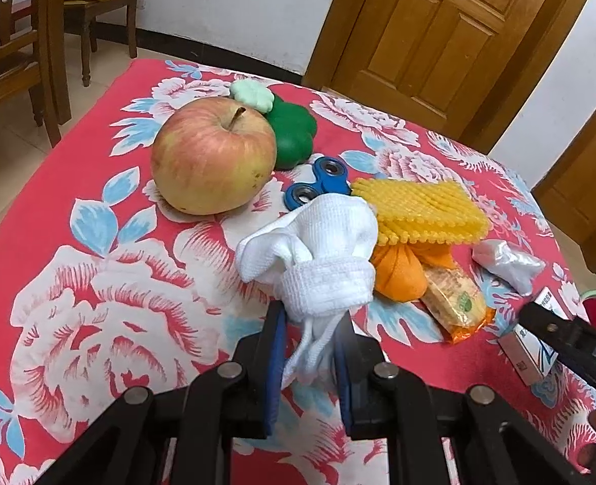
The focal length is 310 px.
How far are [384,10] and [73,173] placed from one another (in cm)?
161.2

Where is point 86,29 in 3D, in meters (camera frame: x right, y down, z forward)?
(-0.948, -0.909, 0.887)

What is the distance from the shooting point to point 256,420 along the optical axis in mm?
65

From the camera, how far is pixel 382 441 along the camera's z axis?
136mm

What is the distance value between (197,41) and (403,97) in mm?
1156

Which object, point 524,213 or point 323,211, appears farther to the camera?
point 524,213

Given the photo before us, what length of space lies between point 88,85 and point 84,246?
1.505m

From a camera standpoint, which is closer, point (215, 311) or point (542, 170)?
point (215, 311)

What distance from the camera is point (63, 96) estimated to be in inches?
33.48

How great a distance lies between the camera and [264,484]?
0.112m

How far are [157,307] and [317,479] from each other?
118 millimetres

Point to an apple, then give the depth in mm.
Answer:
(212, 156), 146 mm

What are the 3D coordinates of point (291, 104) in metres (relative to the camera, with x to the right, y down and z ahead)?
(-0.007, -0.120, 0.256)

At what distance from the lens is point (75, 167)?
185 millimetres

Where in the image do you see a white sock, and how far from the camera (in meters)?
[317,250], 0.114 meters

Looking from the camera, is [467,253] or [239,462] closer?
[239,462]

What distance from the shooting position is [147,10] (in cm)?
124.3

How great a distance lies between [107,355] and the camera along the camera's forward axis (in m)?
0.127

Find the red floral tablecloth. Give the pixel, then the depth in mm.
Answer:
[78,301], 136 mm

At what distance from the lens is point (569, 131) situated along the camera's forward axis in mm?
1014
